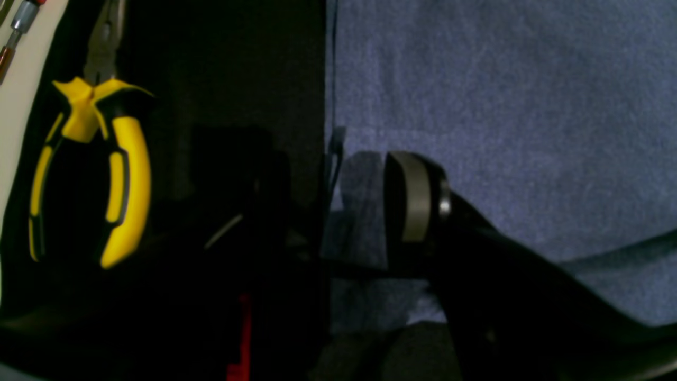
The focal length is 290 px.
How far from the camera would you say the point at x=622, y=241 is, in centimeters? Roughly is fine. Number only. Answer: 14
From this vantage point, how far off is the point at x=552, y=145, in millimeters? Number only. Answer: 143
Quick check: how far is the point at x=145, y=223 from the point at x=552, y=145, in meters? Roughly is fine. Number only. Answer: 0.21
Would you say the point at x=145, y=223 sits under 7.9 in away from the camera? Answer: yes
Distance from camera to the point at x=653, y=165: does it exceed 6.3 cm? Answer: yes
